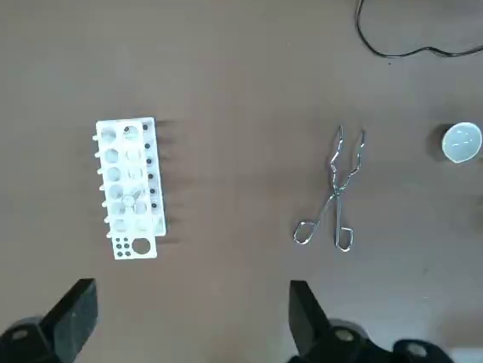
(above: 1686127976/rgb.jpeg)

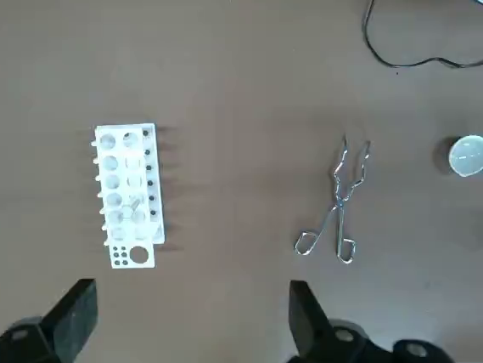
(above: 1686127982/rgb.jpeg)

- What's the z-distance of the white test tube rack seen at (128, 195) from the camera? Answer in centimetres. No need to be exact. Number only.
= 50
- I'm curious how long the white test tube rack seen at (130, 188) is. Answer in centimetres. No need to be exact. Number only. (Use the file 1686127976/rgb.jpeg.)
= 22
